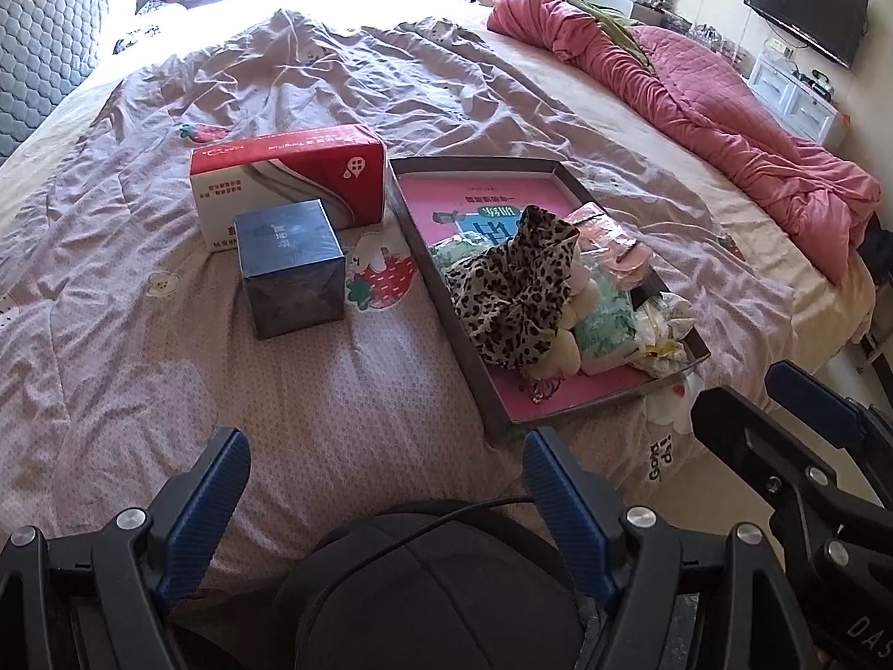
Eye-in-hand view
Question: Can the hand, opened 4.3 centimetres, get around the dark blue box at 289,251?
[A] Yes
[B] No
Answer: B

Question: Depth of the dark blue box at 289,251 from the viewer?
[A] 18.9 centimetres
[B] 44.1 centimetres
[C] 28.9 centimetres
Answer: C

